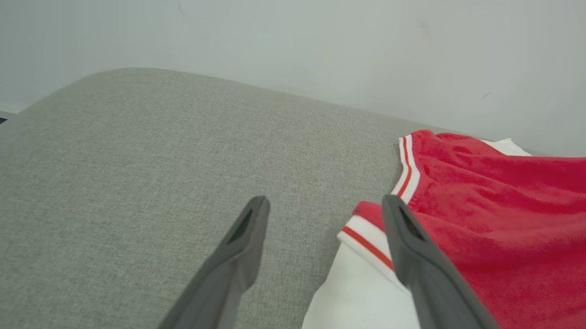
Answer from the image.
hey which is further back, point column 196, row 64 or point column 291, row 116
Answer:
Point column 196, row 64 is further away.
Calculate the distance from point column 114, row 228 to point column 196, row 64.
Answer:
It comes to 0.453 m.
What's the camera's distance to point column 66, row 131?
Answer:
Roughly 0.255 m from the viewpoint.
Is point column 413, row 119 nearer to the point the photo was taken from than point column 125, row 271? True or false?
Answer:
False.
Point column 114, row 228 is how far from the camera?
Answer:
Somewhere near 0.182 m.
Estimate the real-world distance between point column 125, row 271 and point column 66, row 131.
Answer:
Roughly 0.165 m.
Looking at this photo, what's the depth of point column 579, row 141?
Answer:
It's 0.540 m away.
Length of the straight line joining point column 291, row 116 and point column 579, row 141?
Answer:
I'd say 0.654 m.
